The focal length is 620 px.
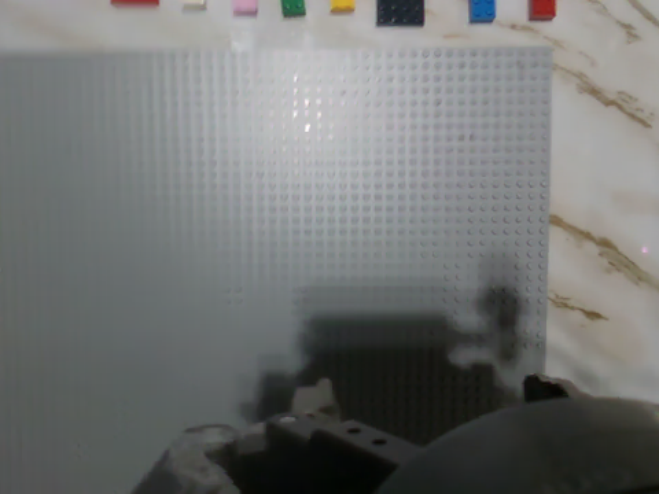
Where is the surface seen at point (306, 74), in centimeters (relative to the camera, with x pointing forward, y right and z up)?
(41.6, -1.5, 11.5)

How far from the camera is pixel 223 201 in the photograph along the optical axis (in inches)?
16.47

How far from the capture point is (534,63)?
1.375ft

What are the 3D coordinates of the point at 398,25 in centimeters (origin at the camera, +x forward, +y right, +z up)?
(41.6, 4.6, 14.7)

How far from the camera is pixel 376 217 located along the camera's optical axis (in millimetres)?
422

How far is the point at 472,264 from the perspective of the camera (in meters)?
0.426

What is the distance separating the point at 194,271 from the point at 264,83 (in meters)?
0.135

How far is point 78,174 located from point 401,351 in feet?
0.816

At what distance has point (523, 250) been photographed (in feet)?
1.399

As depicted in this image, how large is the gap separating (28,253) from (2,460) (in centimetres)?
14.6

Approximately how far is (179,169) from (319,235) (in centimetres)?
10.4

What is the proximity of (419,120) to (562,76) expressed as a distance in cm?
10.0

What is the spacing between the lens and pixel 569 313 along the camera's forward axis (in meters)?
0.430

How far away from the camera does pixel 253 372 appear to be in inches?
16.81

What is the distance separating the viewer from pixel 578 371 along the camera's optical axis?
43.3 cm

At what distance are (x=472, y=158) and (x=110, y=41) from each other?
253 mm

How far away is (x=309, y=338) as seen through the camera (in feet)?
1.398

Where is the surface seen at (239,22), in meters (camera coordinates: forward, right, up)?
(0.413, -0.060, 0.149)
